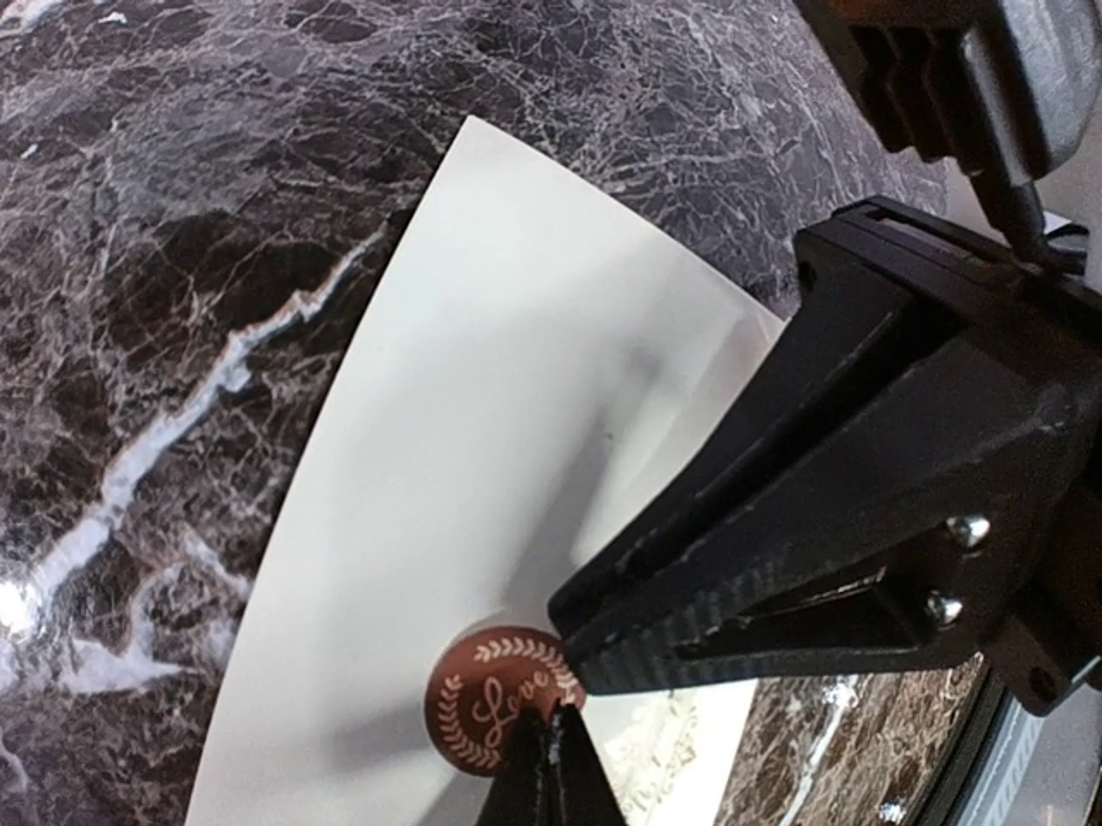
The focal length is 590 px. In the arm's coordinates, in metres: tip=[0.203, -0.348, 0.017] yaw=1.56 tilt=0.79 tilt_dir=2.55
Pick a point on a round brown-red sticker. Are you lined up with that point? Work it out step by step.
Round brown-red sticker: at (507, 670)
Going straight down, the gripper lands at: (533, 719)
Error right in the picture ≈ -0.007 m
Error up in the picture ≈ 0.011 m
Picture right, in the arm's axes = (cos(yaw), sin(yaw)) = (cos(1.56), sin(1.56)) = (0.011, 1.000)
Picture up, in the arm's axes = (-sin(yaw), cos(yaw)) = (-1.000, 0.011)
Move = error right · picture right + error up · picture up = -0.007 · (0.011, 1.000) + 0.011 · (-1.000, 0.011) = (-0.011, -0.007) m
New position = tip + move = (0.203, -0.348) + (-0.011, -0.007) = (0.192, -0.355) m
Distance to move = √((-0.011)² + (-0.007)²) = 0.013 m
Lined up (within 0.02 m)? 0.013 < 0.02, so yes
